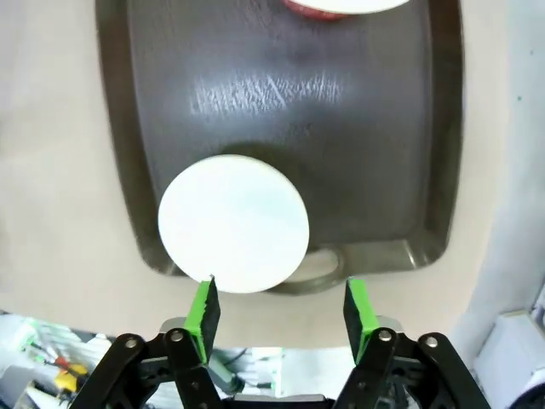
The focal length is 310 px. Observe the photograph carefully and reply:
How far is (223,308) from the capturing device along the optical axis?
0.331 m

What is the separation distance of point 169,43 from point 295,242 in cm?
18.7

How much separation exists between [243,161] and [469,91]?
202 millimetres

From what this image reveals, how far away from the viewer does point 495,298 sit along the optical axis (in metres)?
1.400

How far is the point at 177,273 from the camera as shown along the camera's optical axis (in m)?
0.281

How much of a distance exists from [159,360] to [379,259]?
22.9cm

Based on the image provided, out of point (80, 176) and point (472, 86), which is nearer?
point (472, 86)

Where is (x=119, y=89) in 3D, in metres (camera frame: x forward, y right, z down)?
(0.221, -0.131, -0.101)

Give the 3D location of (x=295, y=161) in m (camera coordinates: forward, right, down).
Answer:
(0.253, 0.016, -0.041)

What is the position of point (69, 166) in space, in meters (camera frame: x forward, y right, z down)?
(0.268, -0.214, -0.046)

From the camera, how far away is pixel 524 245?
4.132 ft

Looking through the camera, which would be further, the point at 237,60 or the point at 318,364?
the point at 318,364

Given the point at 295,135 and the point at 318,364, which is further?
the point at 318,364

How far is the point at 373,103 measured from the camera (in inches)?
8.99

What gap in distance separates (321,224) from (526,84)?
1.395 meters

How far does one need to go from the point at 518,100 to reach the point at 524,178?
14.52 inches

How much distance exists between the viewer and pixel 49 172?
27.1cm

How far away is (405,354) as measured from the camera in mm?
92

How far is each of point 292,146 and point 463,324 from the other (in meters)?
1.775

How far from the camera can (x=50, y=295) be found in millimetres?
351

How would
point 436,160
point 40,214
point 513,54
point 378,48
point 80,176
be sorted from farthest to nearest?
1. point 513,54
2. point 40,214
3. point 80,176
4. point 436,160
5. point 378,48

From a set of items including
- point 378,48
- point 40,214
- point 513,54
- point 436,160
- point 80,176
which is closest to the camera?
point 378,48

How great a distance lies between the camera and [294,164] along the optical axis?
25.4cm
